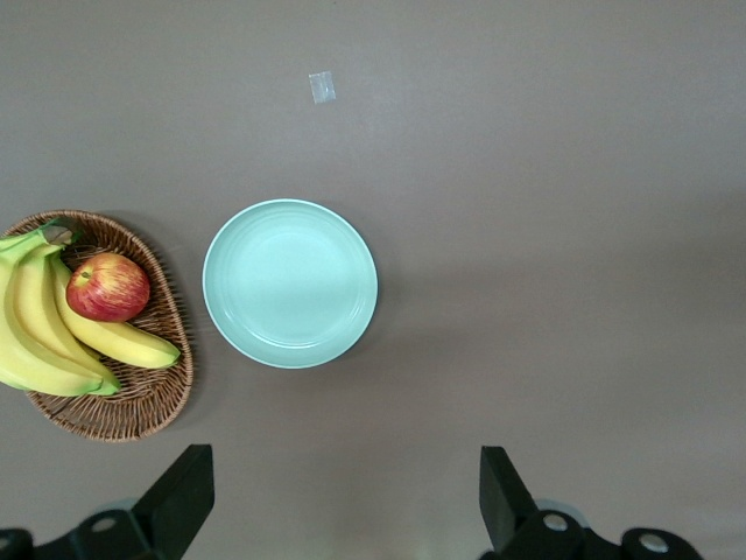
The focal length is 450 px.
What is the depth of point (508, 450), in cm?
59.3
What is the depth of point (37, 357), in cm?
44.6
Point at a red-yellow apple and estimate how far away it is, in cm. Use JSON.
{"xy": [107, 287], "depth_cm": 45.9}
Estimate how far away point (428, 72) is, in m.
0.49
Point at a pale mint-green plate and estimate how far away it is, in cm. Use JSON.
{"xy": [290, 282], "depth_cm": 53.3}
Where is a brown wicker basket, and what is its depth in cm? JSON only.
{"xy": [128, 415], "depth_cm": 55.2}
